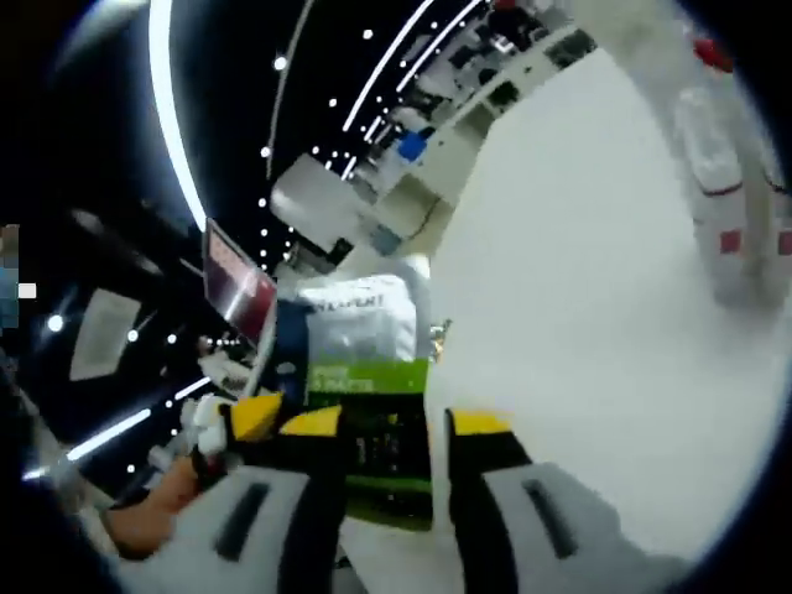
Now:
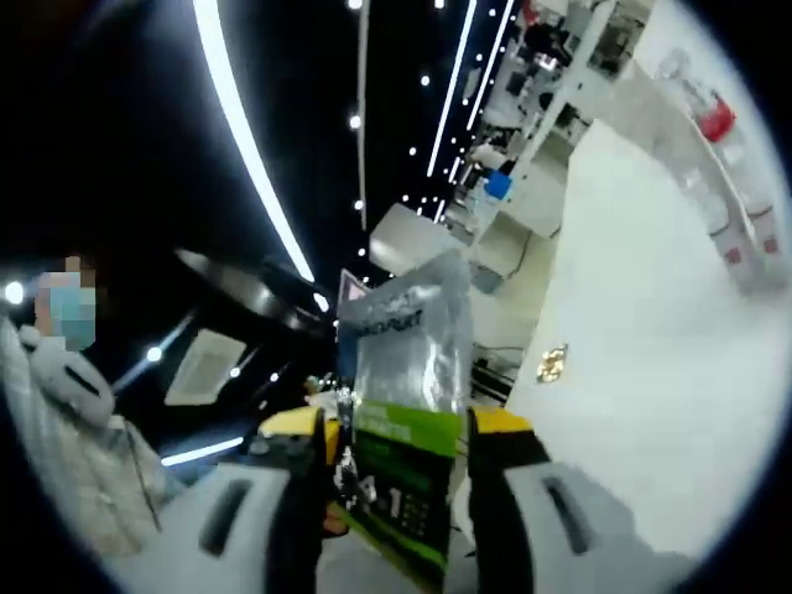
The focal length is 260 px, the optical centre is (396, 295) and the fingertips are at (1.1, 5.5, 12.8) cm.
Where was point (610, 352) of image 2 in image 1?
[507, 340]
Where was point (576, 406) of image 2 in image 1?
[457, 391]
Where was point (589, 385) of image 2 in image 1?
[478, 370]
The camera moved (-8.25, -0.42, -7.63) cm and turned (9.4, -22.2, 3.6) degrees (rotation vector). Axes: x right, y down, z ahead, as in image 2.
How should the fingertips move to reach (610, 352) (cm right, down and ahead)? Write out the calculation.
In image 1: (507, 340)
Lens distortion: too large to triangulate
Estimated depth ≈ 22.8 cm
Right of the camera ≈ 25.8 cm
Down from the camera ≈ 6.9 cm
Offset = (right, down, depth) − fingertips = (25.8, 6.9, 22.8) − (1.1, 5.5, 12.8) = (24.7, 1.4, 10.0) cm
Would closing now pinch that exact spot? no
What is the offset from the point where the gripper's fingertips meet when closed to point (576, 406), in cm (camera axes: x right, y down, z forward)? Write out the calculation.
In image 1: (457, 391)
Lens distortion: too large to triangulate
Estimated depth ≈ 24.1 cm
Right of the camera ≈ 22.1 cm
Down from the camera ≈ 13.7 cm
Offset = (right, down, depth) − fingertips = (22.1, 13.7, 24.1) − (1.1, 5.5, 12.8) = (21.0, 8.2, 11.3) cm
Would closing now pinch that exact spot? no
